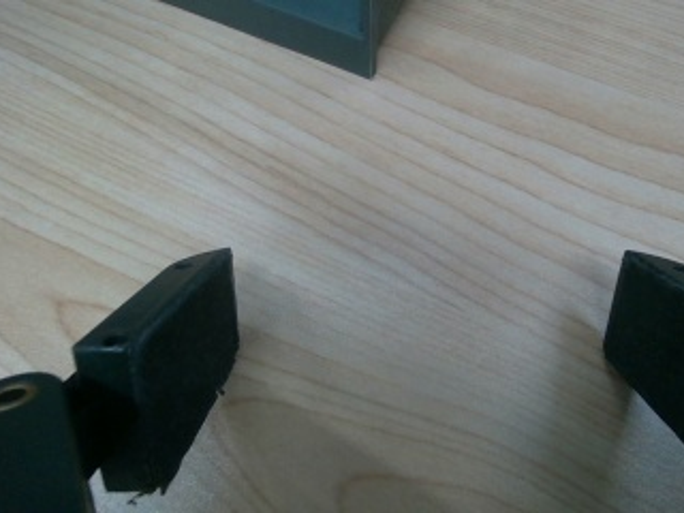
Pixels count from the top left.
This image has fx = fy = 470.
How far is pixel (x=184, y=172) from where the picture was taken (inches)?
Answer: I'd say 5.0 inches.
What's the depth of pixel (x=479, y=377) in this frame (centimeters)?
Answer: It's roughly 9.6 centimeters from the lens.
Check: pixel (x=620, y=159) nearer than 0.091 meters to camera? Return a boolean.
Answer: False
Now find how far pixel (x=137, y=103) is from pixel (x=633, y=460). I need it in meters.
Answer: It comes to 0.153 meters.
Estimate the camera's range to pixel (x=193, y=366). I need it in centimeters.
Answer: That's 7.5 centimeters.
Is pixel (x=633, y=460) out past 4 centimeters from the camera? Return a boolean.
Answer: True
